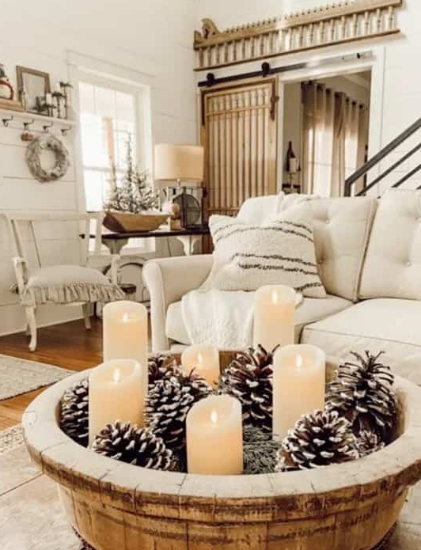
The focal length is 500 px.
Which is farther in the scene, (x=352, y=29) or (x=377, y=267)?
(x=352, y=29)

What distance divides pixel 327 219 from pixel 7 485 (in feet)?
6.38

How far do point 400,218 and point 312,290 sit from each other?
1.62 ft

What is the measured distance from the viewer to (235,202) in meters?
5.17

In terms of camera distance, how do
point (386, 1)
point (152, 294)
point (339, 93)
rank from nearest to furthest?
point (152, 294), point (386, 1), point (339, 93)

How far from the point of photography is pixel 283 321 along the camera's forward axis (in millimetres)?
867

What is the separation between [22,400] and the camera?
7.31 feet

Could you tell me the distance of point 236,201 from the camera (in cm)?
516

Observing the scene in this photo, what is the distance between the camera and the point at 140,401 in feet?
2.10

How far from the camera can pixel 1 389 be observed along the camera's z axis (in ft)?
7.73

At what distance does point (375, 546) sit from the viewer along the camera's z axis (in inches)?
21.7

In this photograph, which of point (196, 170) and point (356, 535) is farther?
point (196, 170)

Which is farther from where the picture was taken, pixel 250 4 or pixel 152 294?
pixel 250 4

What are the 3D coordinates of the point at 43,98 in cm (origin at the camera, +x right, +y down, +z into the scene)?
(-122, -128, 366)

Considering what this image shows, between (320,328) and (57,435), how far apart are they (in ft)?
4.33

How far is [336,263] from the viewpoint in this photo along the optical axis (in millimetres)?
2255

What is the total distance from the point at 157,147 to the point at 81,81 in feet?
2.61

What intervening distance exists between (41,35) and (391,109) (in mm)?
2836

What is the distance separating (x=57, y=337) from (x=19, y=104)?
1.63m

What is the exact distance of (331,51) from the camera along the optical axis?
4540 mm

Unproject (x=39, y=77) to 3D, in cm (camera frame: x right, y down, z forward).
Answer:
(-125, -144, 367)

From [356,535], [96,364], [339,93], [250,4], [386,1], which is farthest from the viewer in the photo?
[339,93]

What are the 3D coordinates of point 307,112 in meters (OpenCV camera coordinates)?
(1.20, -2.00, 6.29)
